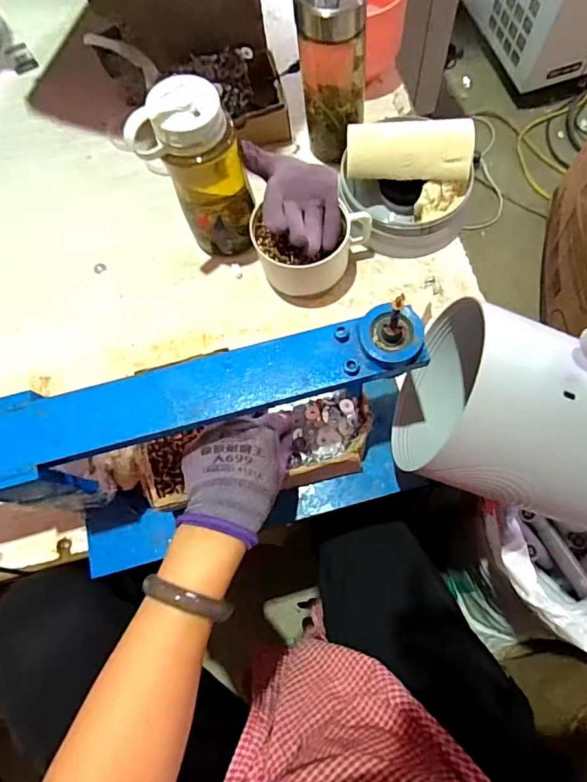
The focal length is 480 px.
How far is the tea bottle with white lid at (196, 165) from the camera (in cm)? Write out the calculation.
Edges: (146, 98), (252, 245)
Physical size: about 19.4 cm
Size in pixels = sqrt((252 - 146)^2 + (245 - 98)^2) = 181 px
Distance from the camera = focal length * physical size / size in pixels = 480 * 19.4 / 181 = 51.4 cm
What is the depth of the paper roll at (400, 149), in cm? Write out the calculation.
Edges: (345, 149), (475, 149)
Physical size: about 14.7 cm
Size in pixels = 475 - 345 = 130 px
Distance from the camera = focal length * physical size / size in pixels = 480 * 14.7 / 130 = 54.3 cm
